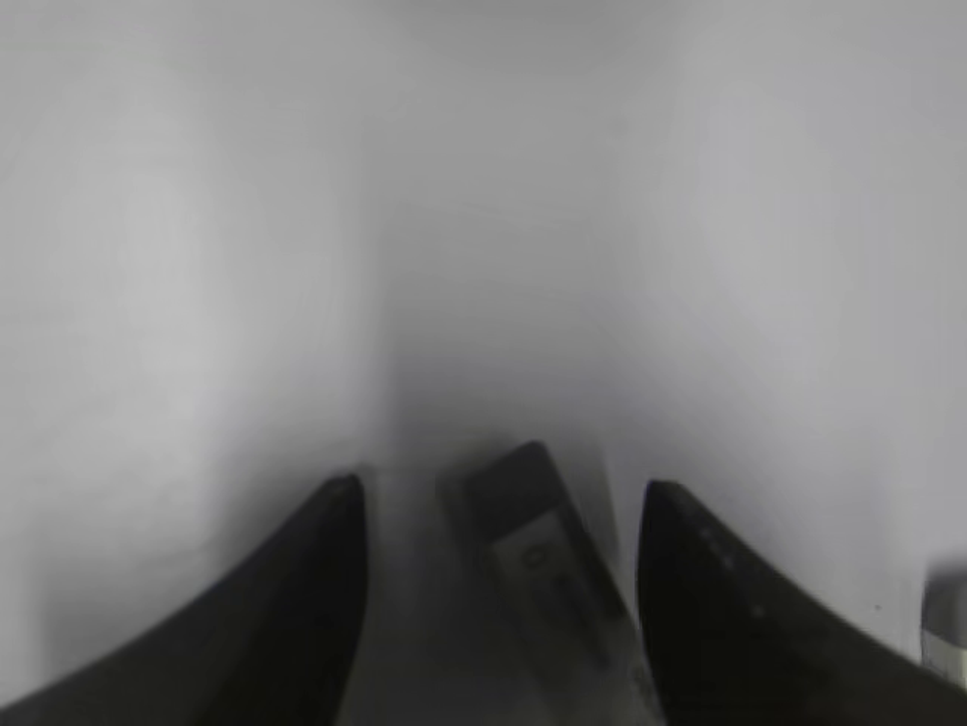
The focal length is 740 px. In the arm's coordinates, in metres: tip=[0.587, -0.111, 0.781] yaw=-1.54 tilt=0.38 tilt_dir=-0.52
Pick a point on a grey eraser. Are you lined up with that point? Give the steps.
Grey eraser: pixel (550, 583)
Going straight down, the gripper lands at: (500, 555)
Gap right in the image ≈ 0.008 m
Gap up in the image ≈ -0.004 m
Image right, in the arm's axes = (cos(yaw), sin(yaw)) = (cos(-1.54), sin(-1.54)) = (0.031, -1.000)
Image up, in the arm's axes = (-sin(yaw), cos(yaw)) = (1.000, 0.031)
Move = gap right · image right + gap up · image up = 0.008 · (0.031, -1.000) + (-0.004) · (1.000, 0.031) = (-0.004, -0.008) m
Target = tip + move = (0.587, -0.111) + (-0.004, -0.008) = (0.583, -0.119) m
Length of the move = √((-0.004)² + (-0.008)²) = 0.009 m
Lined up (within 0.02 m)? 0.009 < 0.02, so yes
